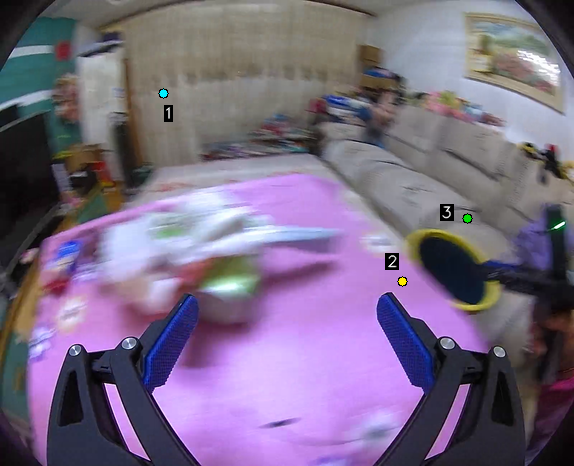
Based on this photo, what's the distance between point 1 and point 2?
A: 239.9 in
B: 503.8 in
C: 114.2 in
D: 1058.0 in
C
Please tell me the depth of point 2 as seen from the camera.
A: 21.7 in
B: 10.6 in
B
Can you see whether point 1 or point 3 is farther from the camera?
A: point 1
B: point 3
A
